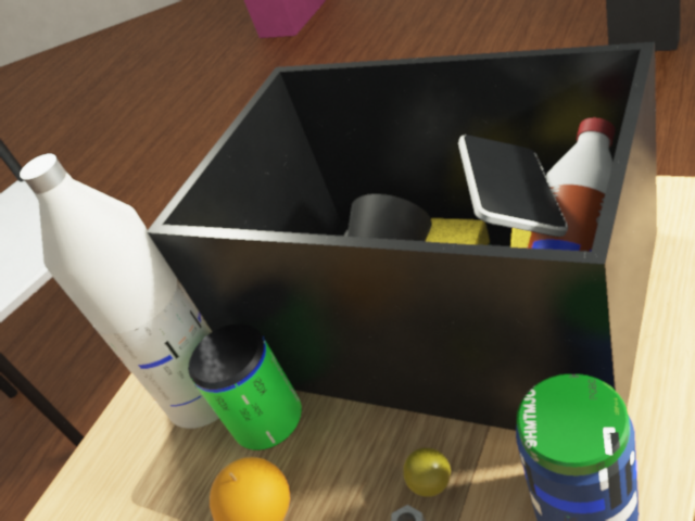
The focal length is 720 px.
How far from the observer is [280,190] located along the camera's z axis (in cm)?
78.5

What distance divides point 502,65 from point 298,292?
0.282m

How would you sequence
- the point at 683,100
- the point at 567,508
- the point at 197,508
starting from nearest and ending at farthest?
the point at 567,508 < the point at 197,508 < the point at 683,100

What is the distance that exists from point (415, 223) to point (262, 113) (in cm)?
21.2

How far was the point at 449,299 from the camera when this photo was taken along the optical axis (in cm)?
53.1

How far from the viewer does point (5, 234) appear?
5.468 feet

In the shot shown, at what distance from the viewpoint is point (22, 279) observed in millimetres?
1513

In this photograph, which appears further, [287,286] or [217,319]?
[217,319]

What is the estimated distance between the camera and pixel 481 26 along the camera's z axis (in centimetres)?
265.8

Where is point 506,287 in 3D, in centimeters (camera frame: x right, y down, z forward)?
(11.0, 1.8, 49.6)

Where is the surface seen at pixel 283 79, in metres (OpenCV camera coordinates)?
(-0.068, -0.195, 0.774)

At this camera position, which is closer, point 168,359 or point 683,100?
point 168,359

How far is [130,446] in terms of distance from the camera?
0.750 m

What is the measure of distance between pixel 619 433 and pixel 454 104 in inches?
14.68

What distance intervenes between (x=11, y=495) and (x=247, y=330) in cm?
136.2

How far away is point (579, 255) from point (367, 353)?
23.2 centimetres

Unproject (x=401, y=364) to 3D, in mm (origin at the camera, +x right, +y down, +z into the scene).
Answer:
(47, 90, 622)

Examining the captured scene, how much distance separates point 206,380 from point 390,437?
17.6 cm

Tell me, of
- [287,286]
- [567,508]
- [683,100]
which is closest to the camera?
[567,508]

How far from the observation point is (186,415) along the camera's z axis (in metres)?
0.726

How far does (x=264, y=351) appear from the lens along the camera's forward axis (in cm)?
64.4

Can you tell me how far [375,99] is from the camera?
745 millimetres

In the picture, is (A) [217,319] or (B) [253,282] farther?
(A) [217,319]
